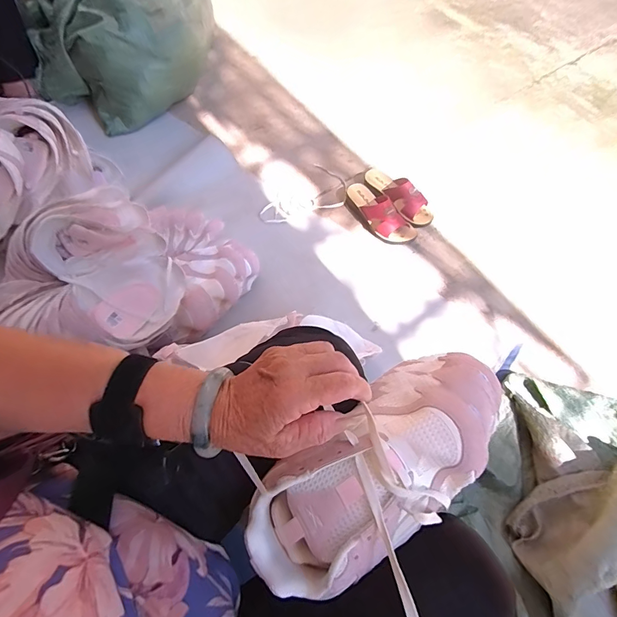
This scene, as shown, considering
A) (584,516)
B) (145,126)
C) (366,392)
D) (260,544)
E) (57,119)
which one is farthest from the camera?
(145,126)

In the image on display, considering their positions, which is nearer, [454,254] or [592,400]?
[592,400]

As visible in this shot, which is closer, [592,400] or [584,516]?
[584,516]

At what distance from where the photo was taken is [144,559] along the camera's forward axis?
0.911 ft

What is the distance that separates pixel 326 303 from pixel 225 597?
2.132 feet

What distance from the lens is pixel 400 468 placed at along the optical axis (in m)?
0.298

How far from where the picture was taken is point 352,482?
0.299 metres

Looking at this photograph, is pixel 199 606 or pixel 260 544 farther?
pixel 260 544

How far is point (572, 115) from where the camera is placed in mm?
1243

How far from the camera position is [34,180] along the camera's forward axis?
0.793 metres

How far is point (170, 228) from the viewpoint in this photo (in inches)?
31.74

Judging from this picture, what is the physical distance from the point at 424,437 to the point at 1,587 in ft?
0.886

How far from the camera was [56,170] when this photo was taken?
2.588 ft

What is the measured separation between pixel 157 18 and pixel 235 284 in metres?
0.776

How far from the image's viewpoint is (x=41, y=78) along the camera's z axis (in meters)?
1.073

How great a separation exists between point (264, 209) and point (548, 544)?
93.7cm

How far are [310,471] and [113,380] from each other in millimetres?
163

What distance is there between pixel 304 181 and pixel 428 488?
919 mm

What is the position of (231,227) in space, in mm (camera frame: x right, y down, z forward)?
(-206, -218, 1001)

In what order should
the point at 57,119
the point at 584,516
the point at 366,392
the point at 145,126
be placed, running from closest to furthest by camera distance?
1. the point at 366,392
2. the point at 584,516
3. the point at 57,119
4. the point at 145,126

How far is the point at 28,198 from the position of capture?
0.778 meters

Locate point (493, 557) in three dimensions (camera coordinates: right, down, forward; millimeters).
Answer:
(156, 210, 316)

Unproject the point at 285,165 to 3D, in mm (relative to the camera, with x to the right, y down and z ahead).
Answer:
(-67, -420, 1103)
